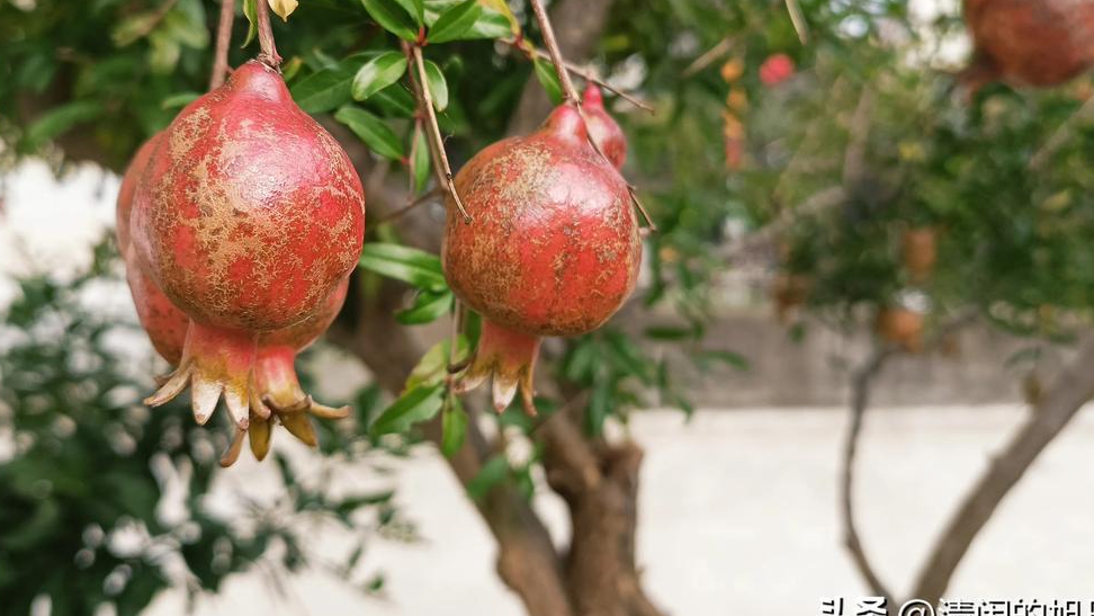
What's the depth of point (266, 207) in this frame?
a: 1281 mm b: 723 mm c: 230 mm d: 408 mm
d
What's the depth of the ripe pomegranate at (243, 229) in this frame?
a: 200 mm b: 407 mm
b
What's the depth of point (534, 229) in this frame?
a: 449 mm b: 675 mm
a
